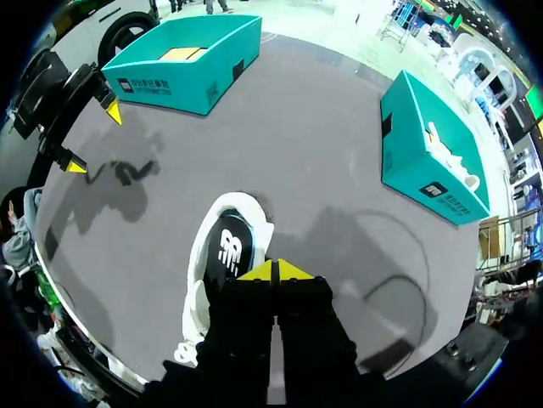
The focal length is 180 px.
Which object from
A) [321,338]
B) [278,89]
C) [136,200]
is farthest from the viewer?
[278,89]

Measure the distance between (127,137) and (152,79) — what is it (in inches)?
6.05

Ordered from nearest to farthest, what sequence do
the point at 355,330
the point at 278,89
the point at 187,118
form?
the point at 355,330 < the point at 187,118 < the point at 278,89

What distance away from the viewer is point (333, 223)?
0.978 ft

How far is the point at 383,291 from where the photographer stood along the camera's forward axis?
0.873ft

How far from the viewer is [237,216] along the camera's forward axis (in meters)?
0.189

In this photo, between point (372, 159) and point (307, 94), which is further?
point (307, 94)

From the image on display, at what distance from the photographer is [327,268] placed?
0.274m

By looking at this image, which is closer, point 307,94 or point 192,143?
point 192,143

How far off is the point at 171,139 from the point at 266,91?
24.3 cm

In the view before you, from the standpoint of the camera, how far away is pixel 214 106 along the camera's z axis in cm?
35.0

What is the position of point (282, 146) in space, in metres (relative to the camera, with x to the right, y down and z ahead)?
(0.018, -0.094, 0.333)

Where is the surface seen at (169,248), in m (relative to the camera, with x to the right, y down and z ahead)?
(-0.176, 0.088, 0.257)

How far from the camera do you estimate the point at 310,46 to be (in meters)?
0.483

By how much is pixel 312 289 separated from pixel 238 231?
0.134 metres

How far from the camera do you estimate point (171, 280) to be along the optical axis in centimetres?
24.2

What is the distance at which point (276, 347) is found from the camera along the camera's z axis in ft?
0.731

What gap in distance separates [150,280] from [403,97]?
63.5cm

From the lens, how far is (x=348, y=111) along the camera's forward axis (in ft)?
1.259

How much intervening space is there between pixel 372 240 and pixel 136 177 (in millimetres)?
482

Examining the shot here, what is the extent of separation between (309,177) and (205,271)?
9.06 inches

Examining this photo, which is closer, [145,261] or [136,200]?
[145,261]

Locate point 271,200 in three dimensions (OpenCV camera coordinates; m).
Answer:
(-0.003, 0.007, 0.300)
